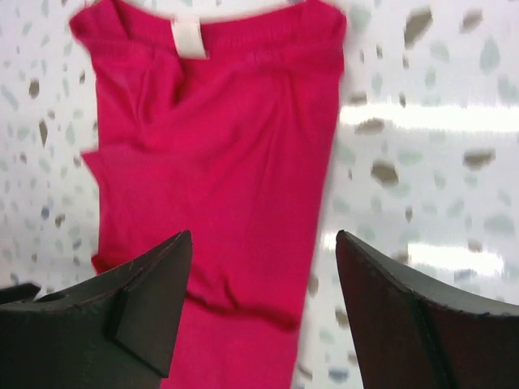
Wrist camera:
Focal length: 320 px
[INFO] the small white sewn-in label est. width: 2cm
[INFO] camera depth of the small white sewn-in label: 25cm
